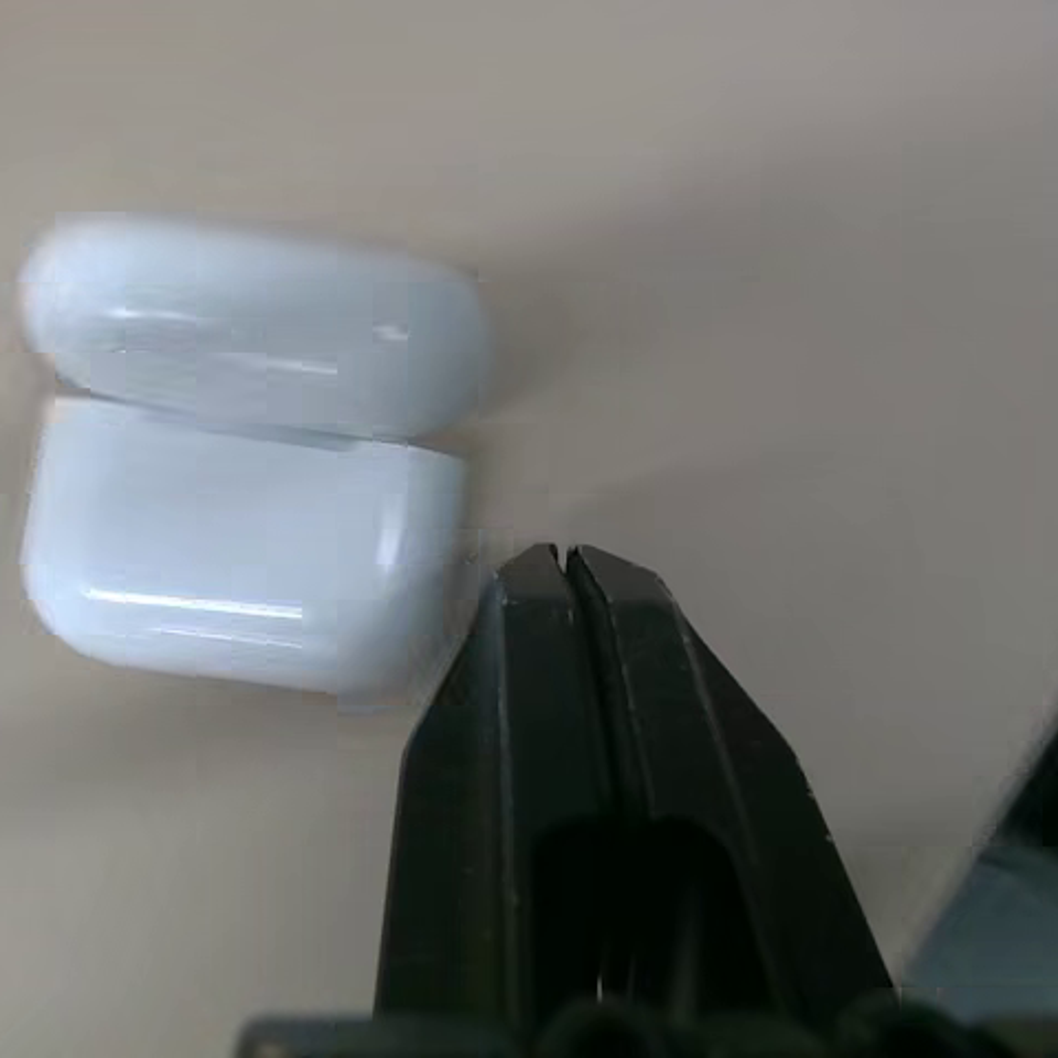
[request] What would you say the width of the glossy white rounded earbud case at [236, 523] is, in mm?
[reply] Approx. 42 mm
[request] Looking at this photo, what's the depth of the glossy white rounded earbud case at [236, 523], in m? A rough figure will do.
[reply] Approx. 0.09 m
